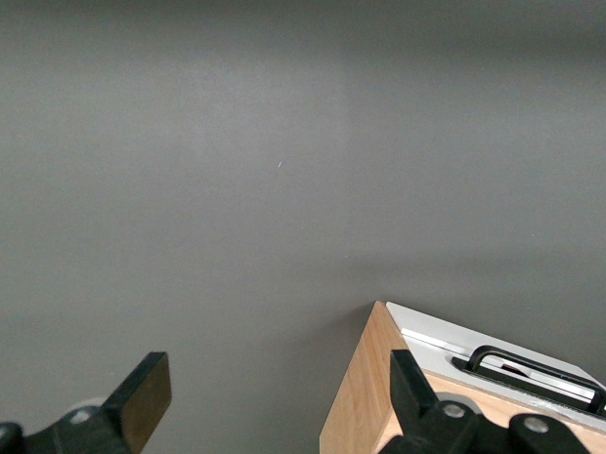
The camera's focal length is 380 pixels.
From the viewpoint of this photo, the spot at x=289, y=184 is 56.3 cm away.
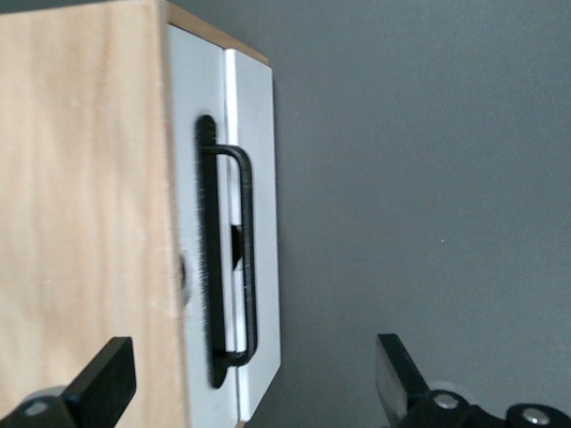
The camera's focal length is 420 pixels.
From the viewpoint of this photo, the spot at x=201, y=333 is 29.7 cm away.
